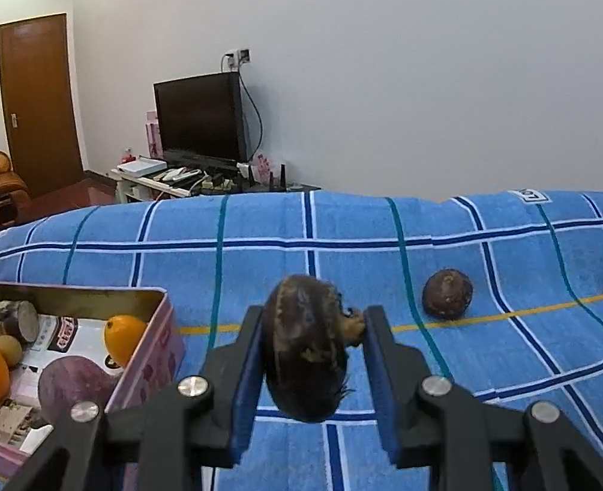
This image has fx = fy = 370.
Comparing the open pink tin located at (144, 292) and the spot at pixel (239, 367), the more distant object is the open pink tin located at (144, 292).
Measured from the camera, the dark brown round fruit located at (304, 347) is 3.8 inches away.
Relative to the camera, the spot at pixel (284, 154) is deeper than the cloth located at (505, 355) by 58.3 inches.
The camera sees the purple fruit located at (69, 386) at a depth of 6.1 inches.
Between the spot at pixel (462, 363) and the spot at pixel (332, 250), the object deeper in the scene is the spot at pixel (332, 250).
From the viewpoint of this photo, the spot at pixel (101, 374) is 7.0 inches away.
